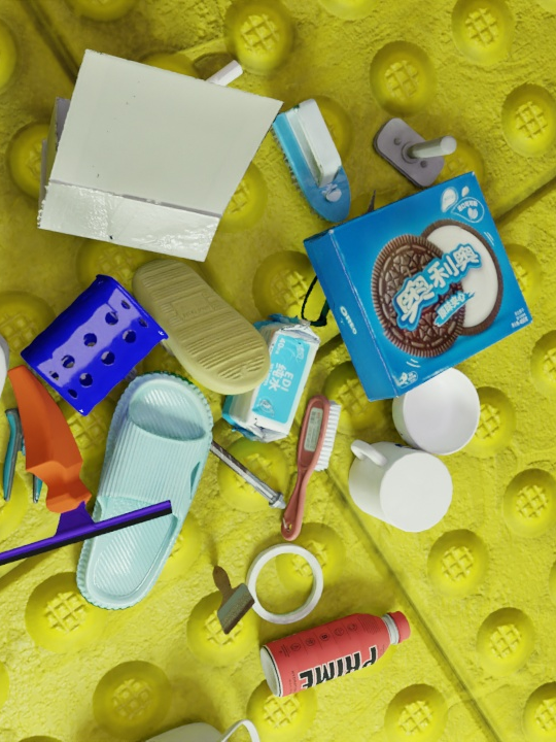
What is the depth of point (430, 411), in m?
1.101
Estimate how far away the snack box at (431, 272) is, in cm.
107.5
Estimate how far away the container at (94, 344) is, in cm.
93.4
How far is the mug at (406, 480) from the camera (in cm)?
109.7
